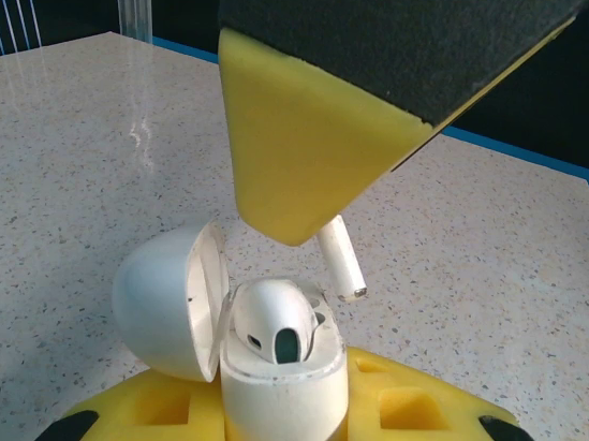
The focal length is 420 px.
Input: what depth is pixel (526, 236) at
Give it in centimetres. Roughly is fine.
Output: About 37 centimetres
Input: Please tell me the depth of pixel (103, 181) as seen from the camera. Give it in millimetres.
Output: About 336 millimetres
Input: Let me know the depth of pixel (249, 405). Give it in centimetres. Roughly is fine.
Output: About 6 centimetres
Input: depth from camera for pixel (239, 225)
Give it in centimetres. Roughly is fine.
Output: About 32 centimetres
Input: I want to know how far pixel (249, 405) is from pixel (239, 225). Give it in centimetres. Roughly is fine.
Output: About 27 centimetres
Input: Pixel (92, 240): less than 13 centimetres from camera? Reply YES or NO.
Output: NO
